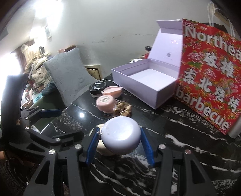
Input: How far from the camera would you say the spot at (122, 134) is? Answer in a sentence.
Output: It's roughly 0.097m from the lens.
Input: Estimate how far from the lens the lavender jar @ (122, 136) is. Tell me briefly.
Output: Roughly 0.095m.
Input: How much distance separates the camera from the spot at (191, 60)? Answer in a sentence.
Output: The spot at (191, 60) sits about 0.165m away.
